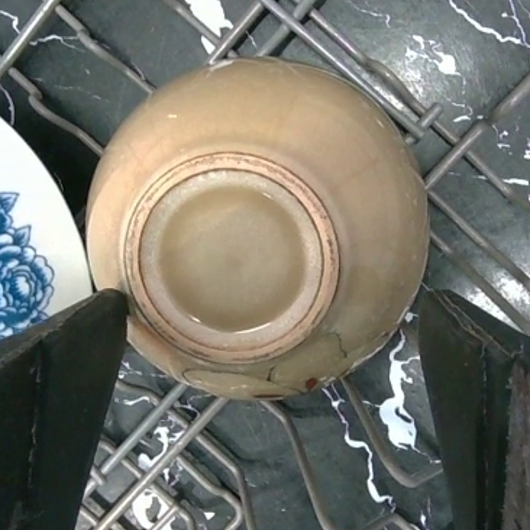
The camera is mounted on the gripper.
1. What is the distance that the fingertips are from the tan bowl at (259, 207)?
~2.6 cm
